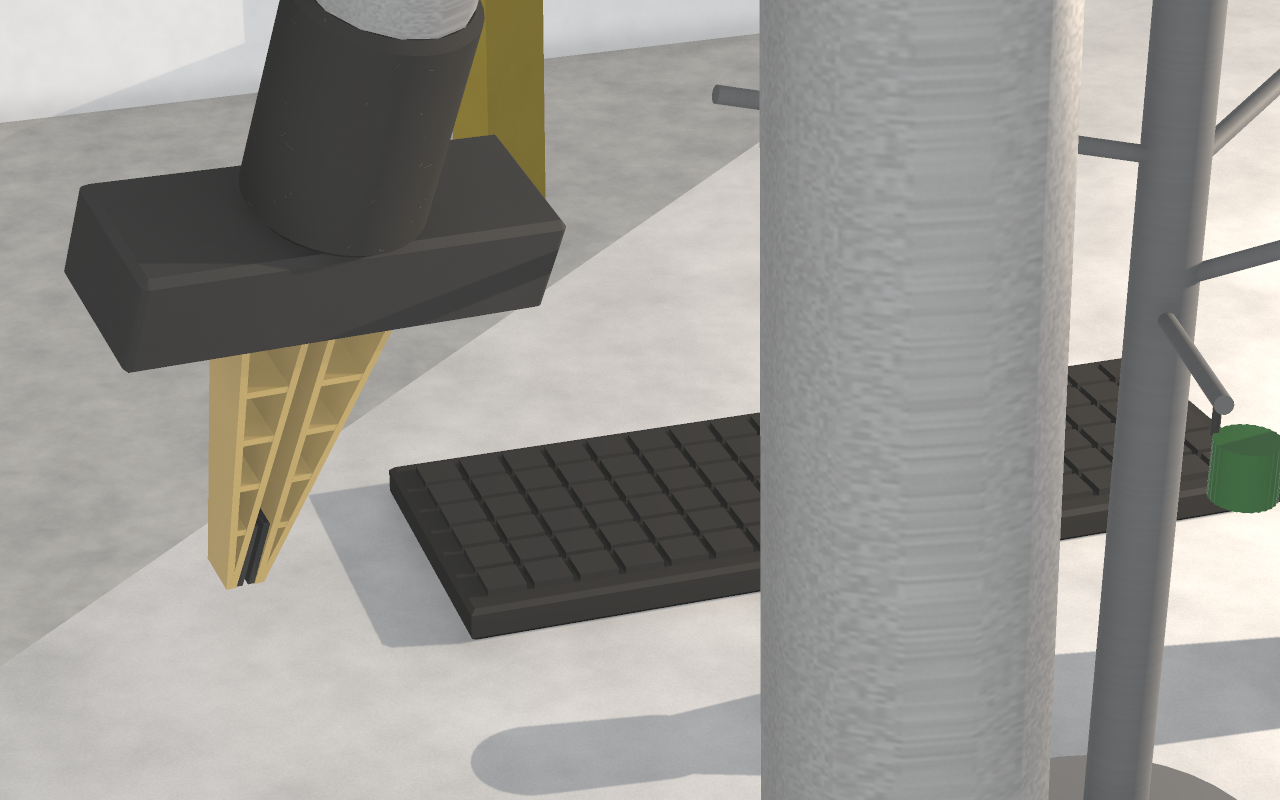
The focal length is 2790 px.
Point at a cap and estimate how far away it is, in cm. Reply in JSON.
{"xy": [1244, 468], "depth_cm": 75.5}
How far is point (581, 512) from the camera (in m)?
1.15
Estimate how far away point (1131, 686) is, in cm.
90.2
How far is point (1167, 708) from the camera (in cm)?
104.5
